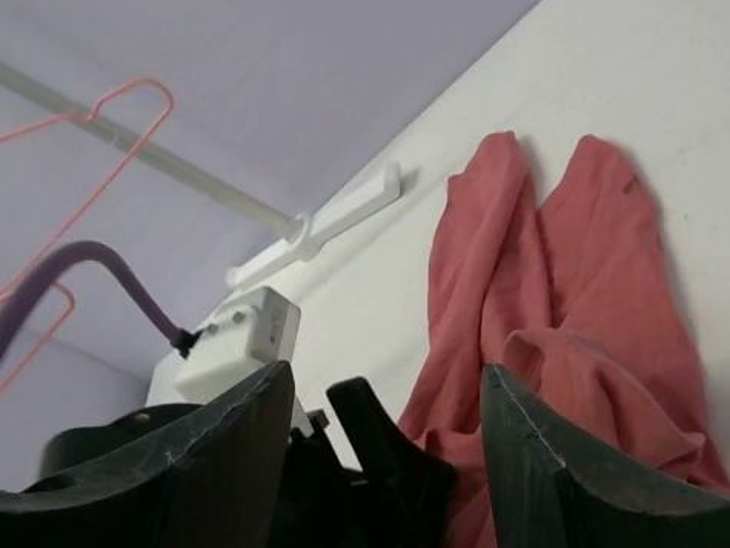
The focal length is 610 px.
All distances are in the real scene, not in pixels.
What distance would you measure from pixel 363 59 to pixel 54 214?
0.47 metres

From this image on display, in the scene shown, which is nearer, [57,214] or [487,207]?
[487,207]

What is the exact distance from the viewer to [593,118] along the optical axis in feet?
1.56

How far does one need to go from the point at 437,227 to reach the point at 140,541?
1.605 ft

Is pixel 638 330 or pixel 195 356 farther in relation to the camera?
pixel 638 330

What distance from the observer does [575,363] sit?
251mm

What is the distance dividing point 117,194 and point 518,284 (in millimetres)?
585

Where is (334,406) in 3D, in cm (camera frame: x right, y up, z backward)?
(-1.5, -6.5, -29.6)

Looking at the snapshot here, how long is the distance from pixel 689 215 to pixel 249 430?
341 millimetres

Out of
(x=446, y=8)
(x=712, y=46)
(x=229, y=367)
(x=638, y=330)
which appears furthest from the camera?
(x=446, y=8)

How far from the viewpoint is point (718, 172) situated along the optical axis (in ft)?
1.18

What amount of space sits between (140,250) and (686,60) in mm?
726

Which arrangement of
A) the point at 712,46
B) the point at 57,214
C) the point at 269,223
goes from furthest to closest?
1. the point at 57,214
2. the point at 269,223
3. the point at 712,46

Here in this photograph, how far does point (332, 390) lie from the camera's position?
0.29 meters

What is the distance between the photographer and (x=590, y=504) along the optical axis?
0.06 meters

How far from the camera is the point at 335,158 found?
2.516ft

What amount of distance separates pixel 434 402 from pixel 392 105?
0.41m

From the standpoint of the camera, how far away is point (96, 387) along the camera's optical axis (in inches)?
41.34

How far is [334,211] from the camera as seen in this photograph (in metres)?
0.73

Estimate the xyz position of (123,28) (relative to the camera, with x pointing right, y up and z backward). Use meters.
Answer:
(-0.247, 0.253, -0.646)

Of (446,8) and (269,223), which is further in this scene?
(269,223)

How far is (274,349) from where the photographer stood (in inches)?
10.96

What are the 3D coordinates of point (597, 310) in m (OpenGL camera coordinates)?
(0.142, -0.023, -0.360)
